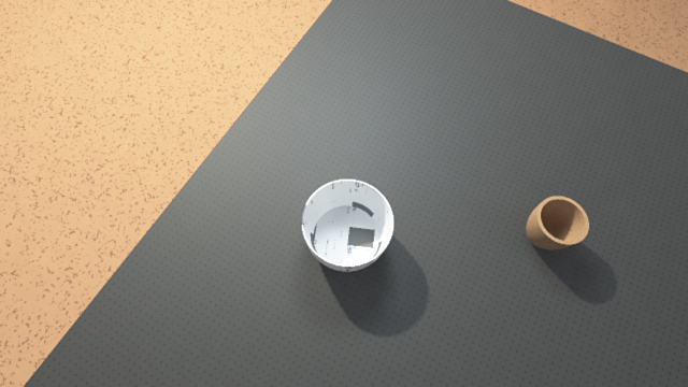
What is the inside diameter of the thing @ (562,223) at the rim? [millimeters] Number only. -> 59
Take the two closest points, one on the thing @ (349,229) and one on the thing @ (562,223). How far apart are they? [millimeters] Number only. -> 193
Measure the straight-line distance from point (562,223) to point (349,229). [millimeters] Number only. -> 305
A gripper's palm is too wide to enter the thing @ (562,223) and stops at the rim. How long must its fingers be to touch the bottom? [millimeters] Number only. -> 61
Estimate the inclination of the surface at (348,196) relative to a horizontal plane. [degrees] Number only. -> 78
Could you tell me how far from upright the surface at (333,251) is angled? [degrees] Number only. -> 90
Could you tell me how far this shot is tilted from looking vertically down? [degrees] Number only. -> 23
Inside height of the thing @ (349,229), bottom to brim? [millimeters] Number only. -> 67
